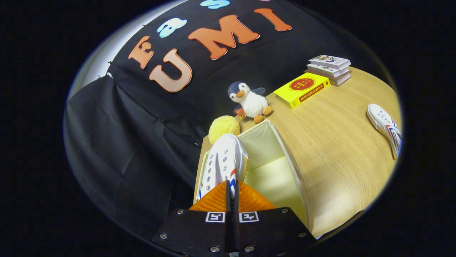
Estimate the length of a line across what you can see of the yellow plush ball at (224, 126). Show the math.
Real size ≈ 15.0 cm
Edge pixels: (208, 133), (238, 122)
Size in pixels = √((238 - 208)² + (133 - 122)²) = 32 px
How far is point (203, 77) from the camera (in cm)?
66.3
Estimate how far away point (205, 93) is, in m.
0.74
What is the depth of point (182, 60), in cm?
56.8
